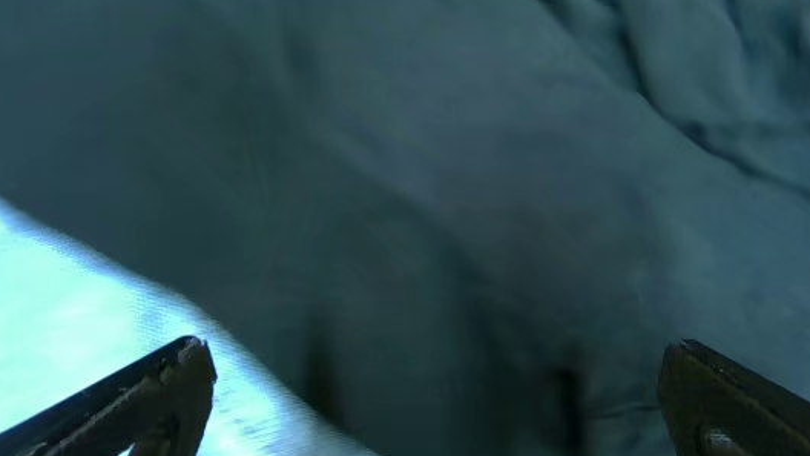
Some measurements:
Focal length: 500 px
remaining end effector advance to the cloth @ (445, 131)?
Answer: 98 millimetres
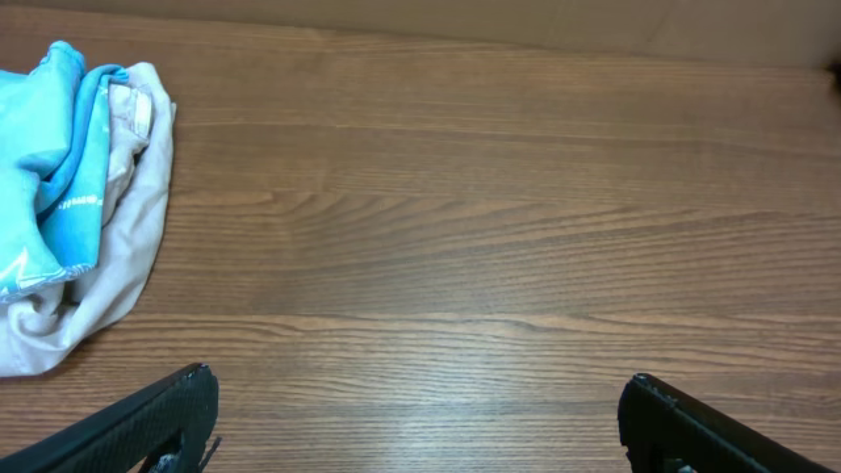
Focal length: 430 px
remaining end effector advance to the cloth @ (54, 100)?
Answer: 264 millimetres
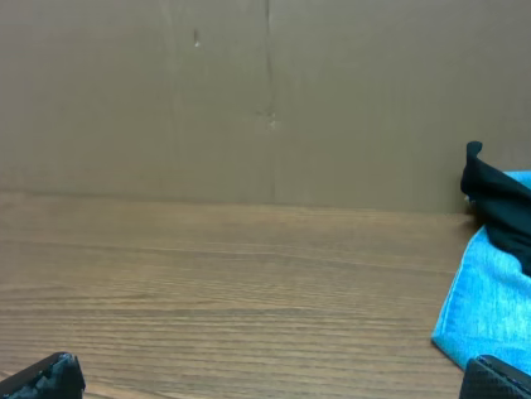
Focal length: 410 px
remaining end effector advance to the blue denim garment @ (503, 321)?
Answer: 234 millimetres
